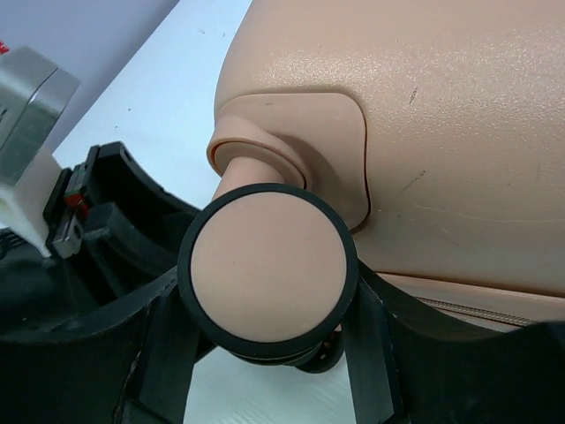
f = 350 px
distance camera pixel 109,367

about 2.7 in

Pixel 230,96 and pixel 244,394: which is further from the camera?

pixel 244,394

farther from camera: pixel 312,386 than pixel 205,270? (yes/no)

yes

